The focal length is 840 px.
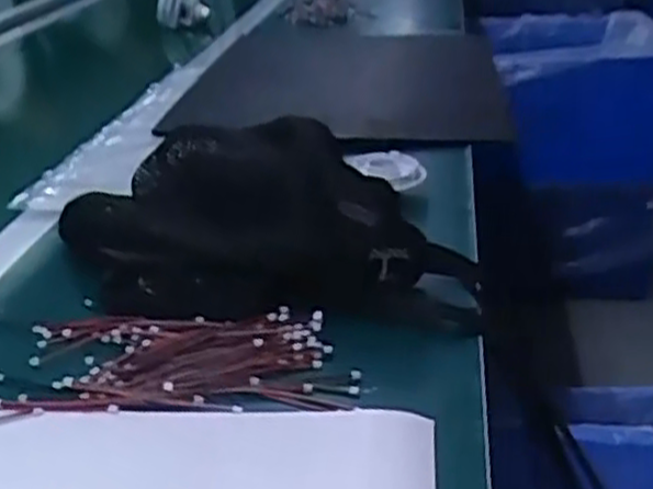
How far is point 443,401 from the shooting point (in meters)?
0.485

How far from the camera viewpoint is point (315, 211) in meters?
0.538

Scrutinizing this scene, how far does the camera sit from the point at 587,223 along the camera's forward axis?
2.163 meters

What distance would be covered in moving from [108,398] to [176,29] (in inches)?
40.98

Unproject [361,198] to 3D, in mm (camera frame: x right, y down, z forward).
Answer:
(22, -29, 531)

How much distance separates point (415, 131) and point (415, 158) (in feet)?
0.961

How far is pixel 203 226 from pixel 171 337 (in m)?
0.076

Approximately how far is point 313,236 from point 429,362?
120 mm

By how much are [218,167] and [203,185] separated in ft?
0.081

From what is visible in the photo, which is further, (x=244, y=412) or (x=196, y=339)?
(x=196, y=339)

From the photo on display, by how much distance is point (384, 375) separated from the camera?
0.483m

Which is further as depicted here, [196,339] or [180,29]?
[180,29]

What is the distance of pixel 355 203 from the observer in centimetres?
52.4

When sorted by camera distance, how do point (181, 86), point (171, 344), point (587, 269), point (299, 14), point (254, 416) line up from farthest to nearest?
point (587, 269) → point (299, 14) → point (181, 86) → point (171, 344) → point (254, 416)

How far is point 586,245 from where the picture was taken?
2.150 m

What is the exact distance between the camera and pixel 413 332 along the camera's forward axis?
523 millimetres

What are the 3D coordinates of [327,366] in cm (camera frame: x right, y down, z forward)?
(0.1, 7.0, 47.6)

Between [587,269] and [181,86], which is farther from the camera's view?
[587,269]

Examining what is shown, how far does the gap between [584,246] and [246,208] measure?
1.721 m

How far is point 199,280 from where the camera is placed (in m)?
0.547

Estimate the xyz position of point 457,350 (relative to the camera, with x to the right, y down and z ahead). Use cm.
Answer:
(7.9, 6.4, 51.0)

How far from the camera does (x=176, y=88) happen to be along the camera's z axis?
0.992 meters

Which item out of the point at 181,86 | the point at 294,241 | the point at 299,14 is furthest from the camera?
the point at 299,14
